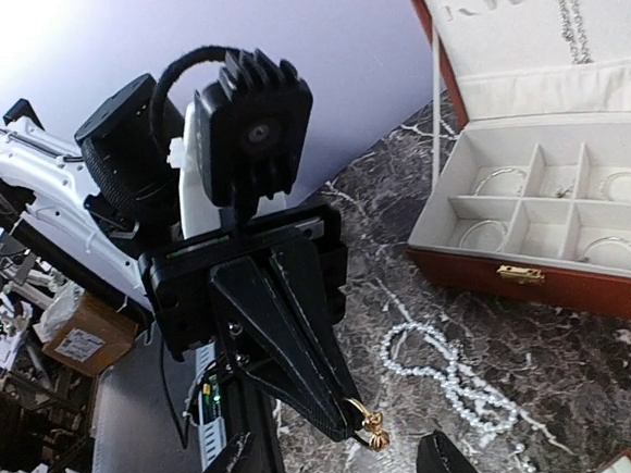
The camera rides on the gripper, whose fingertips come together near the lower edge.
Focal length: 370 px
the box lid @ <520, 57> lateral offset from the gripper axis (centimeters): right: 18
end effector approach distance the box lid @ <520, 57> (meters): 0.30
